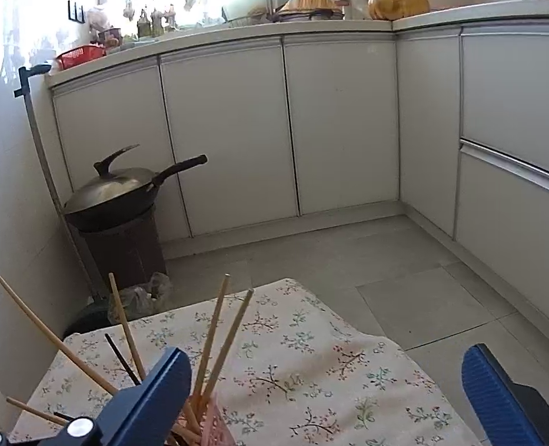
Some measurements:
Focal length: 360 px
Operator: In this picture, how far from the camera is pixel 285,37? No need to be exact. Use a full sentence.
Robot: Pixel 285,37 appears at a camera distance of 108 centimetres.
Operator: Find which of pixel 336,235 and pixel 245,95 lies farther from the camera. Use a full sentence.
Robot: Checking pixel 336,235 against pixel 245,95, the farther from the camera turns out to be pixel 336,235.
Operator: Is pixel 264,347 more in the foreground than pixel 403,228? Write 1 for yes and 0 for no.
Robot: 1
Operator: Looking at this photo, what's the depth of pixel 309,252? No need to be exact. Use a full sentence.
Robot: The distance between the camera and pixel 309,252 comes out to 126 centimetres.
